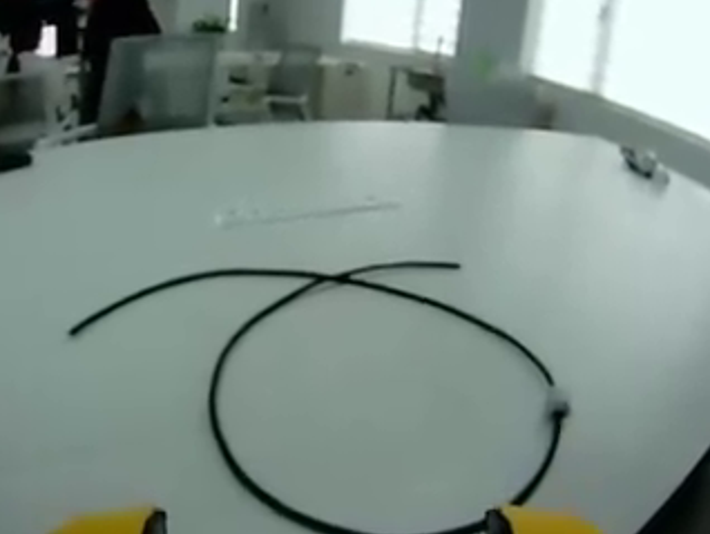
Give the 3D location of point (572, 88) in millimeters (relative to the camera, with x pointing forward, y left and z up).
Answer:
(2345, -1235, 1022)

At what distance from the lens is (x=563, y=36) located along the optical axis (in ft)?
7.678

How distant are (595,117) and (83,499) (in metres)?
2.672

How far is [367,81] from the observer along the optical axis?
3.346m

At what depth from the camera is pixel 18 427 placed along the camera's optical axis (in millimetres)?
278

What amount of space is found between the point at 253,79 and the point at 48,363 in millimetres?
3271

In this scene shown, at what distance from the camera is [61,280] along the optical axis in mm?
460

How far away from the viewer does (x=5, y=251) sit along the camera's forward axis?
1.646 feet

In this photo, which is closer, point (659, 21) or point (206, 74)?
point (206, 74)

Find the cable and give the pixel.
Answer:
[344,280]

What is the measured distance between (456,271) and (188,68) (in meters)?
1.256

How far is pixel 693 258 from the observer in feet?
2.553

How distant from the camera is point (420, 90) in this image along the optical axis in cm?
306.7

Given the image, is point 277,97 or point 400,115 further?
point 400,115

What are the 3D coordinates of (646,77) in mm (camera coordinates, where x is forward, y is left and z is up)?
(2000, -1535, 1018)

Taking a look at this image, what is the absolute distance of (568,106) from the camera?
2366 mm

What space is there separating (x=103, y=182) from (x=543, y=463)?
0.782 metres

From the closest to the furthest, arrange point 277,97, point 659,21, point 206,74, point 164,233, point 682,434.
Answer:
point 682,434 → point 164,233 → point 206,74 → point 659,21 → point 277,97
